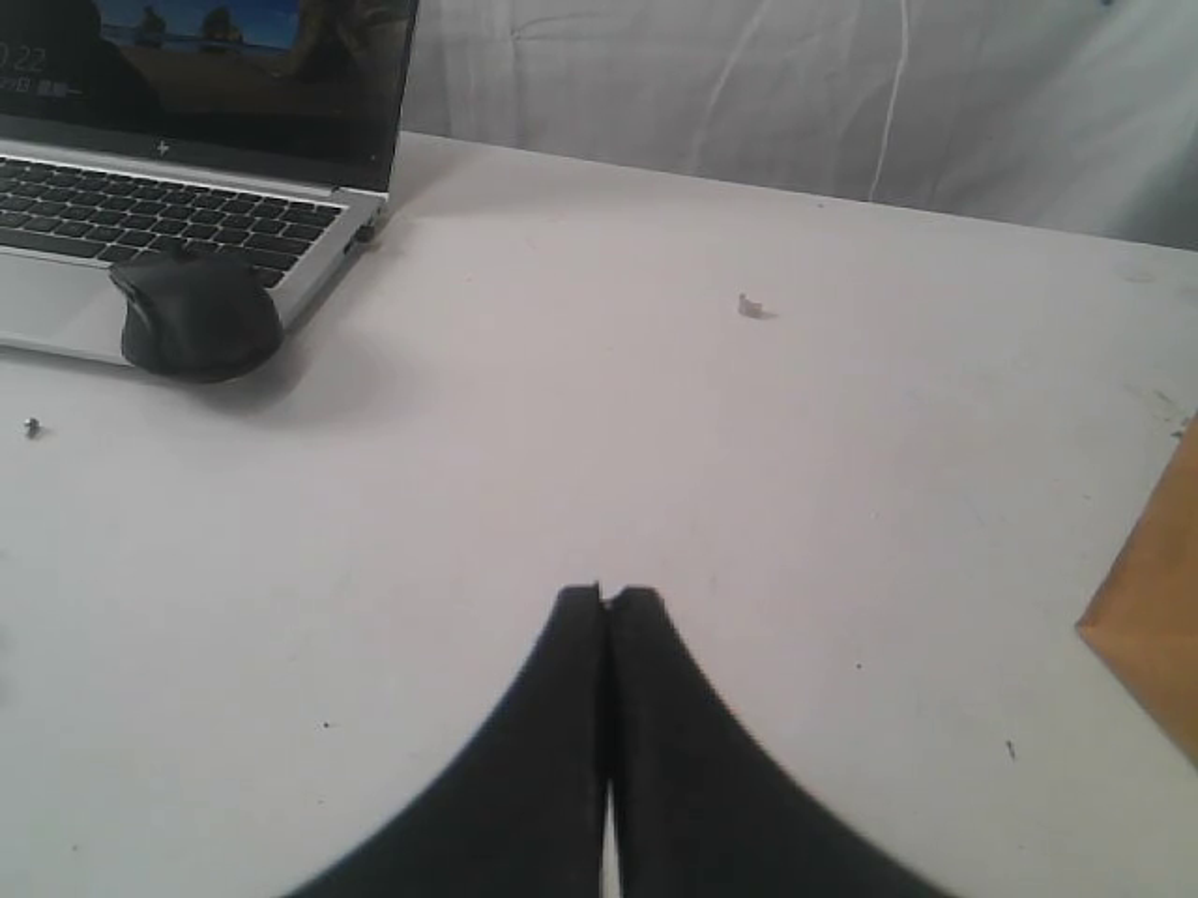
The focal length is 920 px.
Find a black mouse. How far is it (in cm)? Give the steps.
Location: (201, 318)
Edge pixels: (189, 253), (208, 383)
Apparent size = √((208 - 189)² + (383 - 253)²) = 131 px
Physical size ≈ 6.1 cm
Depth = focal length · physical size / apparent size = 920 · 6.1 / 131 = 42.8 cm
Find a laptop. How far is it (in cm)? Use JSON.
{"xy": [201, 126], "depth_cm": 57.7}
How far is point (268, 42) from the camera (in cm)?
56.3
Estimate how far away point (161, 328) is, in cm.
41.0
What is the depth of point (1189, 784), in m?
0.31
